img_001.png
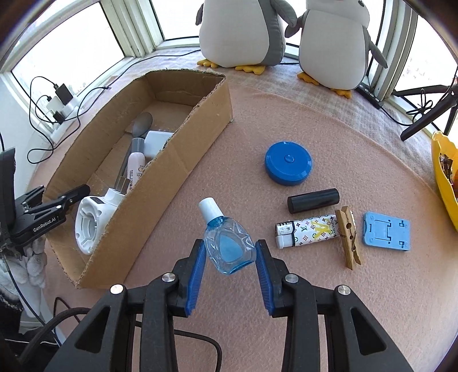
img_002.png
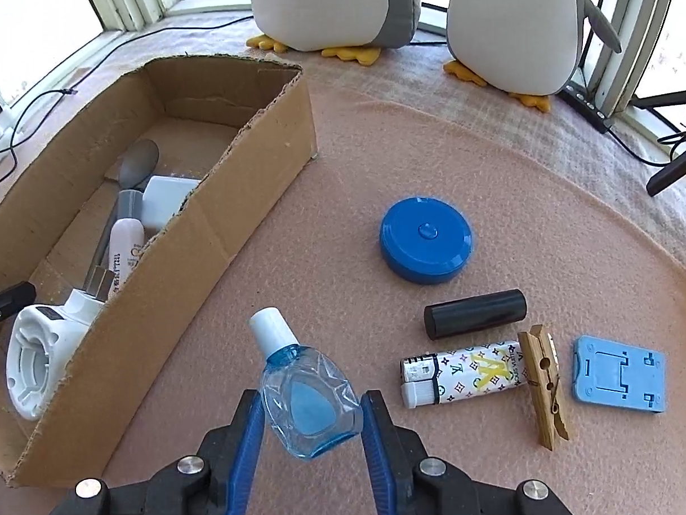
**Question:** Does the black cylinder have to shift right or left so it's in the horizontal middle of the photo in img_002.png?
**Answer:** left

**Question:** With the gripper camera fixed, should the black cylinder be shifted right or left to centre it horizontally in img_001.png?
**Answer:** left

